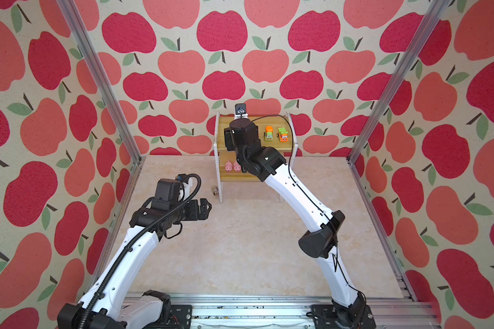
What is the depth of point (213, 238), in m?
0.943
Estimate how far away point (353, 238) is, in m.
0.939
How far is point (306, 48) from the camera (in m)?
0.873
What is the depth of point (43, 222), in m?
0.651
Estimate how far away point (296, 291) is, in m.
0.810
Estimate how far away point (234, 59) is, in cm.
89.9
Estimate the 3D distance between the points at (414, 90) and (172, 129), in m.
1.039
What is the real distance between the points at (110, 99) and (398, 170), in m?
1.252
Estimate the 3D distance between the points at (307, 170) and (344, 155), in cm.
26.0
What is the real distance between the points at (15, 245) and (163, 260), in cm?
45.1
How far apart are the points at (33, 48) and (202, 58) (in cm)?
52.1
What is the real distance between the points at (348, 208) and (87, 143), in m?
1.134
